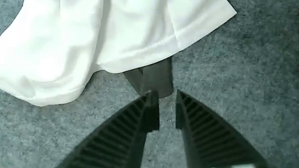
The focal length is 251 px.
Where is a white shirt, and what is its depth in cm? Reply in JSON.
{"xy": [107, 0], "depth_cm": 21.0}
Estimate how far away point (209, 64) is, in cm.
24.9
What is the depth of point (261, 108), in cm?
24.9
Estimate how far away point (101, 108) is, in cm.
26.3
